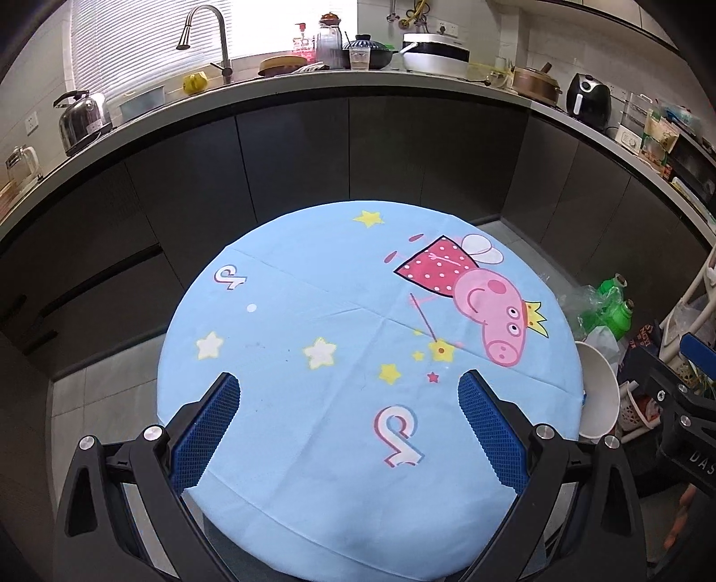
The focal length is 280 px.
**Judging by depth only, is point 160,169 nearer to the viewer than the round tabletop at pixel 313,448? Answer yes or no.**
No

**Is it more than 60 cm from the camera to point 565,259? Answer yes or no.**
Yes

